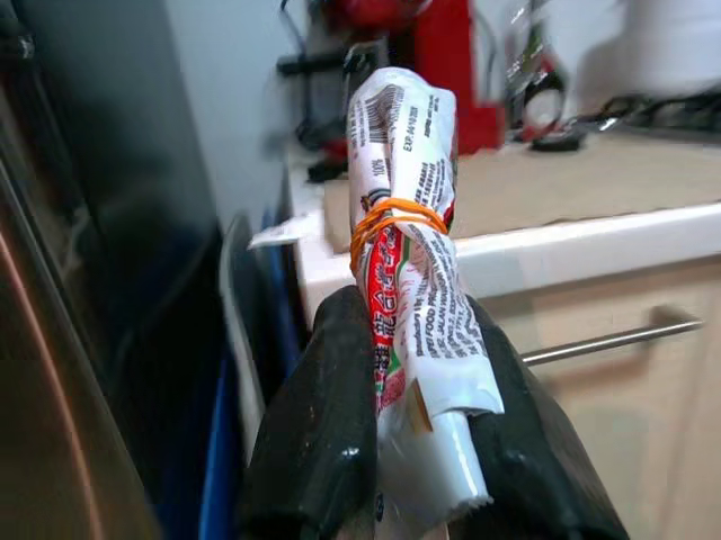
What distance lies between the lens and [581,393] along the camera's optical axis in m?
0.394

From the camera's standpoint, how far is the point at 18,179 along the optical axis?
24.0 centimetres

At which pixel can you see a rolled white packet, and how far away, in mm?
(411,249), 90 mm

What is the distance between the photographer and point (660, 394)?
0.413 metres

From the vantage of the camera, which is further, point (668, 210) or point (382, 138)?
point (668, 210)

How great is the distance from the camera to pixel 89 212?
0.993 feet

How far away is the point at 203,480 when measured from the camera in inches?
14.79

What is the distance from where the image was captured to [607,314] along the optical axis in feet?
1.196

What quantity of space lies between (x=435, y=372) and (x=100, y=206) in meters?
0.327

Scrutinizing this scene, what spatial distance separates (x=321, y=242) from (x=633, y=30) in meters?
0.694

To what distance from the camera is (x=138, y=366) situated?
327mm

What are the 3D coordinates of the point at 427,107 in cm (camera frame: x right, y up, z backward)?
(1.8, 4.6, -12.9)

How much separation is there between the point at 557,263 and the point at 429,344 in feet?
0.956

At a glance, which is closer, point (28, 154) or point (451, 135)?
point (451, 135)

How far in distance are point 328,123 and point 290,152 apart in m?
0.120

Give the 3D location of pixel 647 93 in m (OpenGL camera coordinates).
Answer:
(0.458, 0.289, -0.740)

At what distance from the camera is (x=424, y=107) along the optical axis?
12.9 centimetres

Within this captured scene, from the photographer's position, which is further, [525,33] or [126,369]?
[525,33]
